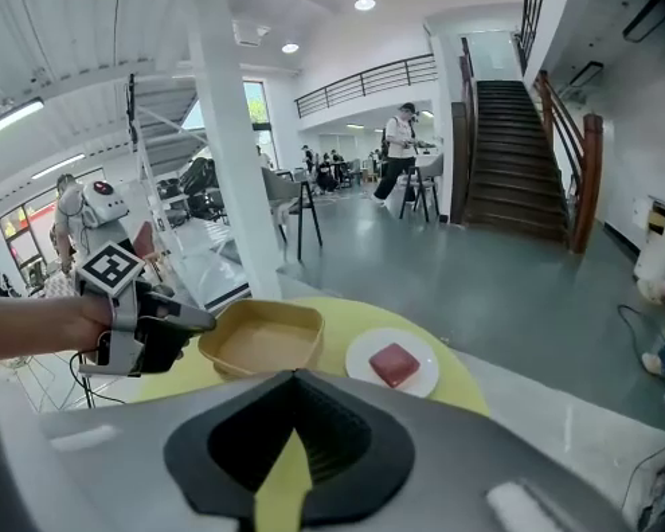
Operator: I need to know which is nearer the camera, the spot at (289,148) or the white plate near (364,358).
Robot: The white plate near (364,358)
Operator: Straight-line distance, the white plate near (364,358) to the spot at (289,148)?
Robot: 7.44m
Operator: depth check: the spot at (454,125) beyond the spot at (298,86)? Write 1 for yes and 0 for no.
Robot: 0
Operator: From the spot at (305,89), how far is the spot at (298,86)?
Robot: 0.36m
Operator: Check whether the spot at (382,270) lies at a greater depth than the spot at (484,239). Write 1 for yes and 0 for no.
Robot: 0
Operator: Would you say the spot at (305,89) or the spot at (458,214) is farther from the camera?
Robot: The spot at (305,89)
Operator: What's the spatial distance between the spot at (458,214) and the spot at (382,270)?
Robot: 1.39m
